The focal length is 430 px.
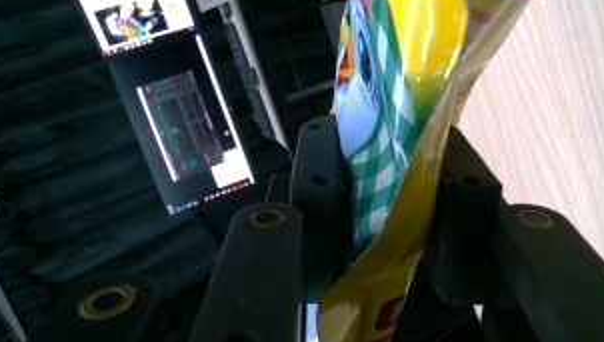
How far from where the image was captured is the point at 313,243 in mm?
82

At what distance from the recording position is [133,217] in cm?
217.1

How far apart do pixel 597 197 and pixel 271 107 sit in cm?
111.4

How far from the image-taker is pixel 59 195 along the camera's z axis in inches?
84.12

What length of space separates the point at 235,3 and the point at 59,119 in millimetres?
1238

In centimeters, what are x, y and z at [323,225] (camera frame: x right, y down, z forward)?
(0.4, 1.0, 8.2)

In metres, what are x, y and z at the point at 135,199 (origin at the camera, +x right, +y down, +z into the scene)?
(-0.786, 0.131, 2.155)

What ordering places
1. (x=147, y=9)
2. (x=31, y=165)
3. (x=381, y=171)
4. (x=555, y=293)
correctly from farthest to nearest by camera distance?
(x=31, y=165), (x=147, y=9), (x=381, y=171), (x=555, y=293)

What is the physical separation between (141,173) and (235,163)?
60.5cm

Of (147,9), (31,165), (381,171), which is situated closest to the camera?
(381,171)

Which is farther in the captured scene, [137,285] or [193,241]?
[193,241]

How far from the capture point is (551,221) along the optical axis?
71 millimetres

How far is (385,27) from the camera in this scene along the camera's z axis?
0.074 meters

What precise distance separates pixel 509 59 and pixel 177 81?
1537 millimetres

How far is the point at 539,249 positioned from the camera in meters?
0.065

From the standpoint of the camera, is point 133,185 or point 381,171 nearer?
point 381,171

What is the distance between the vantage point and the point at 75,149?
210.4cm

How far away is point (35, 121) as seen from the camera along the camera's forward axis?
6.816ft

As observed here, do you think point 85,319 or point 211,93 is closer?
point 85,319

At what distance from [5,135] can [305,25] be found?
56.81 inches

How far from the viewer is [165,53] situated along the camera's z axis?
1677 mm

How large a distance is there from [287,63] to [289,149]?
2.640ft

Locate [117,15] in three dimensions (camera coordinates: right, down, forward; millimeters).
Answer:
(-668, -570, 1624)
